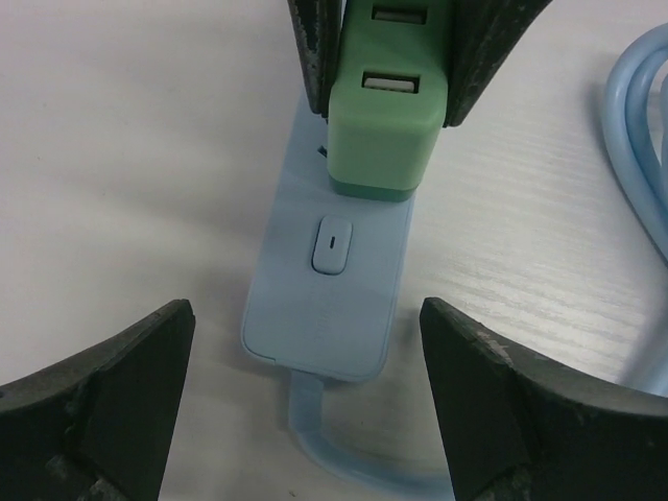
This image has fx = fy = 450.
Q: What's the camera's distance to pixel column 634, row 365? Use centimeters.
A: Maybe 14.9 cm.
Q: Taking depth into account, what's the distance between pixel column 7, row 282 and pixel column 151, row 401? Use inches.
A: It comes to 4.2 in.
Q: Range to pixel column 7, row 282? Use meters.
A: Approximately 0.169 m.
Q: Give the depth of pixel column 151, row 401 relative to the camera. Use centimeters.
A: About 10.7 cm from the camera.
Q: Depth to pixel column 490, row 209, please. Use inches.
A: Around 6.5 in.
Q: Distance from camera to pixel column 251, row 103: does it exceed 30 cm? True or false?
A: false
